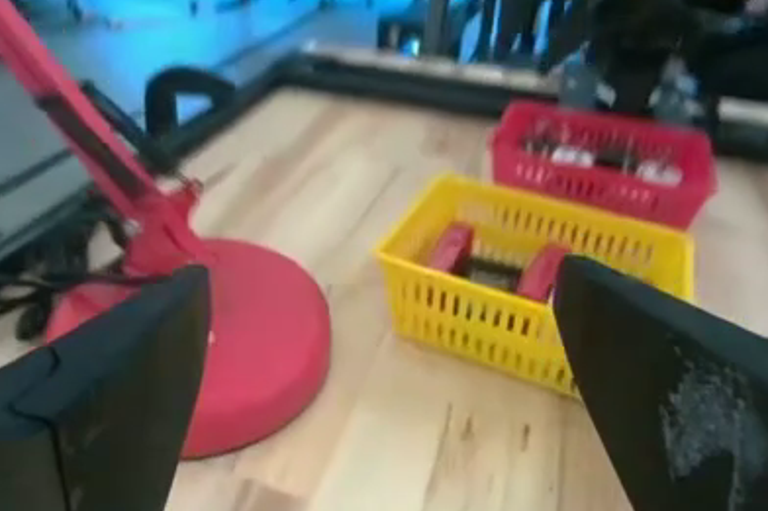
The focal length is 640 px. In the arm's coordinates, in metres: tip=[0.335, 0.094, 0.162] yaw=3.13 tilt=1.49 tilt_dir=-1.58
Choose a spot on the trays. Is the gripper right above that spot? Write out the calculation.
Trays: at (467, 318)
Going straight down, the gripper lands: below the image
Gap right in the image: about 0.062 m
Gap up in the image: about 0.172 m
Image right, in the arm's axes = (cos(yaw), sin(yaw)) = (cos(3.13), sin(3.13)) = (-1.000, 0.012)
Image up, in the arm's axes = (-sin(yaw), cos(yaw)) = (-0.012, -1.000)
Move = gap right * image right + gap up * image up = 0.062 * (-1.000, 0.012) + 0.172 * (-0.012, -1.000) = (-0.064, -0.171) m
Goal = tip + move = (0.335, 0.094) + (-0.064, -0.171) = (0.271, -0.077) m
Length of the move = sqrt((-0.064)^2 + (-0.171)^2) = 0.183 m
Lined up (within 0.02 m)? 0.183 >= 0.02, so no
